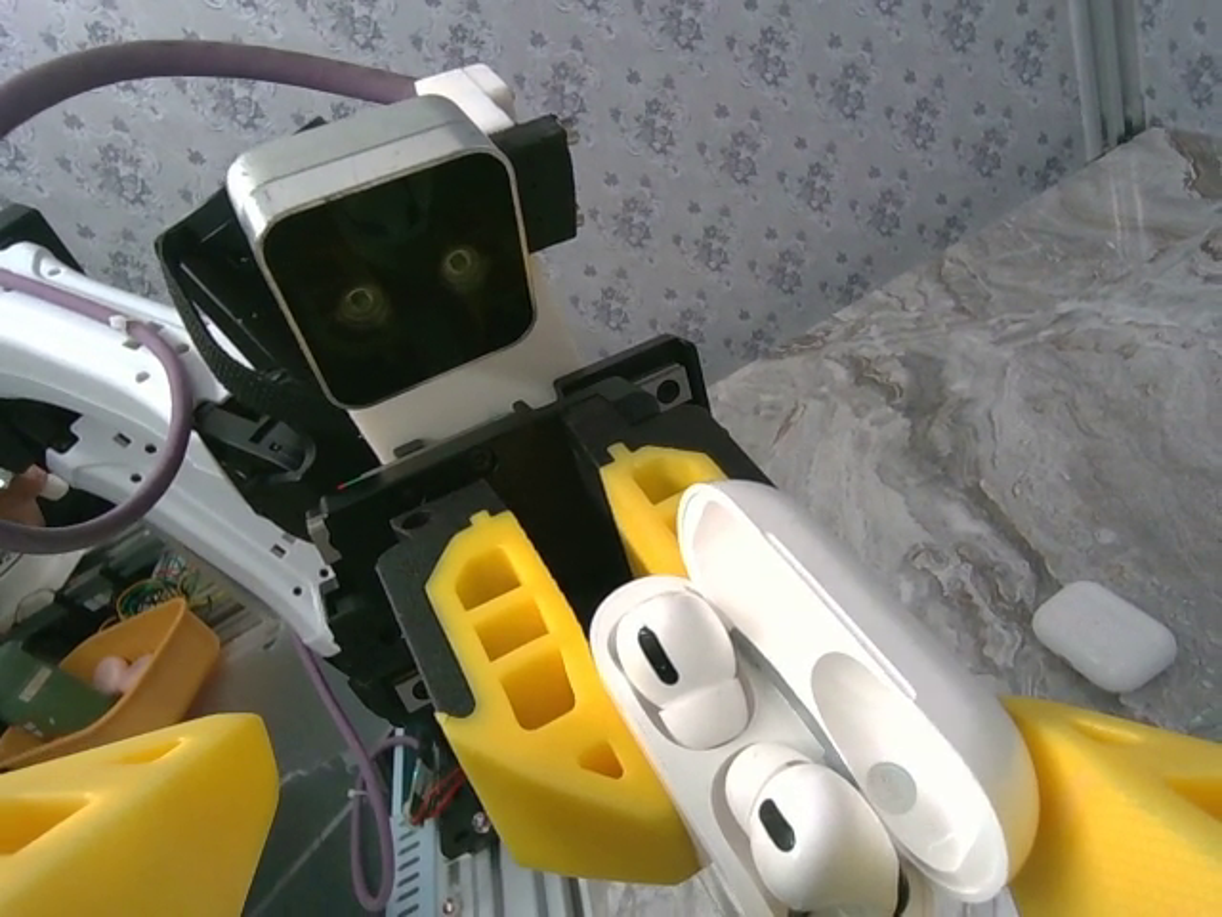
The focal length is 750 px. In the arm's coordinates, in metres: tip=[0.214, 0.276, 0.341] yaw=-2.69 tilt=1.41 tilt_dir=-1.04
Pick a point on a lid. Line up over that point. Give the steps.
Lid: pixel (774, 593)
Going straight down, the gripper lands at: (662, 789)
Offset right in the picture ~ 0.024 m
Offset up in the picture ~ 0.008 m
Picture right, in the arm's axes = (cos(yaw), sin(yaw)) = (cos(-2.69), sin(-2.69)) = (-0.900, -0.436)
Picture up, in the arm's axes = (-sin(yaw), cos(yaw)) = (0.436, -0.900)
Move = offset right * picture right + offset up * picture up = 0.024 * (-0.900, -0.436) + 0.008 * (0.436, -0.900) = (-0.018, -0.018) m
New position = tip + move = (0.214, 0.276) + (-0.018, -0.018) = (0.196, 0.258) m
Length of the move = sqrt((-0.018)**2 + (-0.018)**2) = 0.025 m
Lined up to begin with (within 0.02 m)? 0.025 >= 0.02, so no
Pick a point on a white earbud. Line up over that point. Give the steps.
White earbud: pixel (673, 640)
Going straight down, the gripper lands at: (662, 789)
Offset right in the picture ~ 0.010 m
Offset up in the picture ~ 0.009 m
Picture right, in the arm's axes = (cos(yaw), sin(yaw)) = (cos(-2.69), sin(-2.69)) = (-0.900, -0.436)
Picture up, in the arm's axes = (-sin(yaw), cos(yaw)) = (0.436, -0.900)
Move = offset right * picture right + offset up * picture up = 0.010 * (-0.900, -0.436) + 0.009 * (0.436, -0.900) = (-0.005, -0.012) m
New position = tip + move = (0.214, 0.276) + (-0.005, -0.012) = (0.209, 0.264) m
Length of the move = sqrt((-0.005)**2 + (-0.012)**2) = 0.013 m
Lined up to begin with (within 0.02 m)? 0.013 < 0.02, so yes
